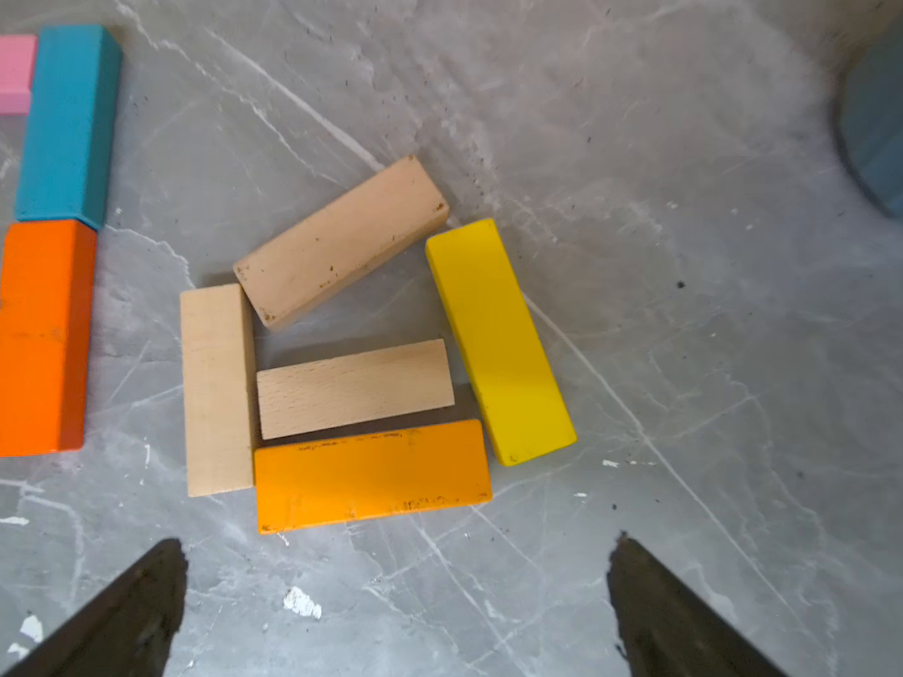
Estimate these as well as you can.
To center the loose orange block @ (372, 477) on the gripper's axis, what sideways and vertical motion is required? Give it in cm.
0.7 centimetres left, 3.9 centimetres down
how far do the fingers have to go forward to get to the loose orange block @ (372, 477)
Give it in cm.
6.2 centimetres
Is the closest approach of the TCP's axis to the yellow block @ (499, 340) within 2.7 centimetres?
no
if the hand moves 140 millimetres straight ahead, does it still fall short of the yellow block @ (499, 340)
no
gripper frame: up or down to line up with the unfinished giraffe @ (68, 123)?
up
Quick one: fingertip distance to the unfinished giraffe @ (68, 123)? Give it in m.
0.221 metres
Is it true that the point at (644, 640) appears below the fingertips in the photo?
yes
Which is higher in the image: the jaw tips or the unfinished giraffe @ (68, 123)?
the unfinished giraffe @ (68, 123)
